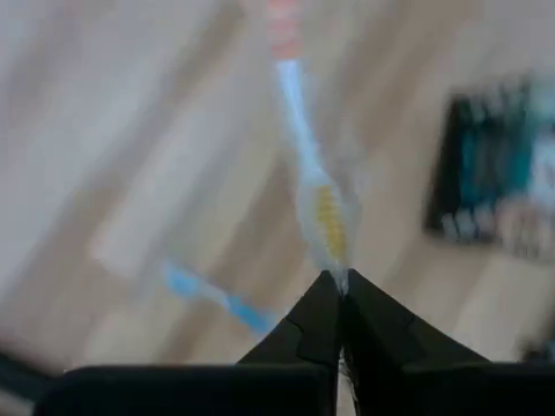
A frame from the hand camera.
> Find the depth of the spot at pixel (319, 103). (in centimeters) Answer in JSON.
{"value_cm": 37}
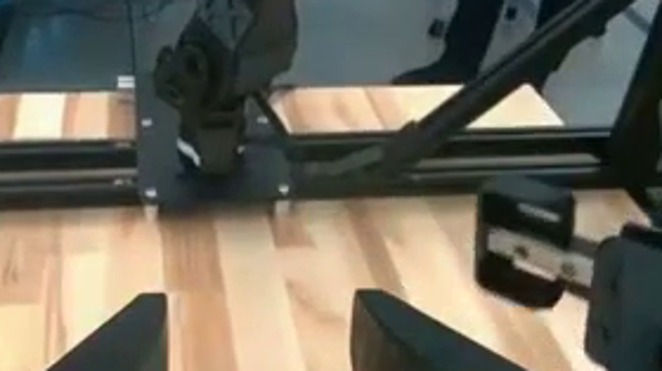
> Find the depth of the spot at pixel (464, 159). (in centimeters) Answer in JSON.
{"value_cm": 70}
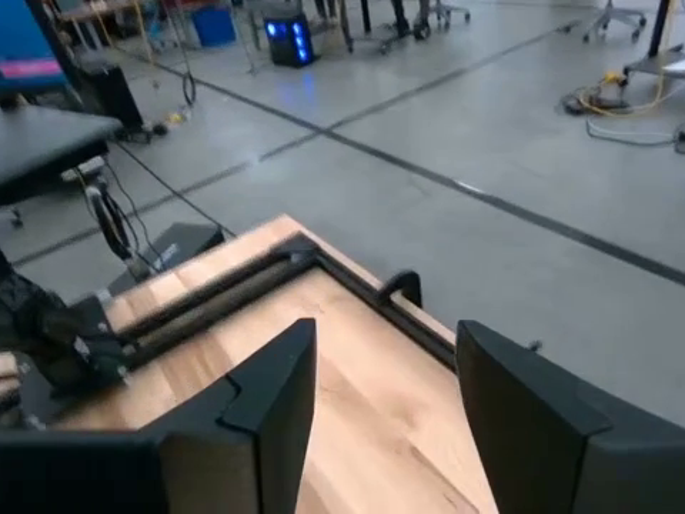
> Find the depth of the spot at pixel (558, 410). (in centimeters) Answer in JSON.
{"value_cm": 6}
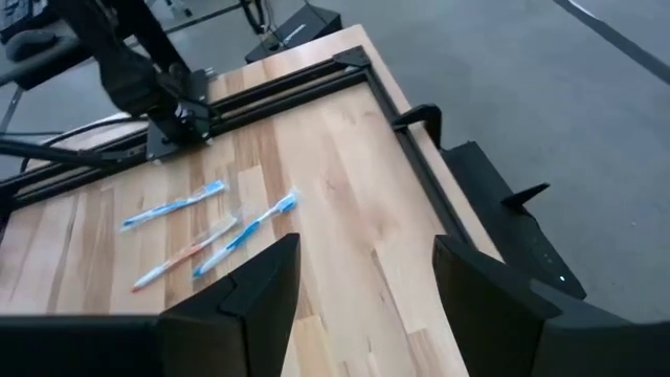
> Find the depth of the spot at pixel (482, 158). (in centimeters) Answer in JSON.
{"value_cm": 90}
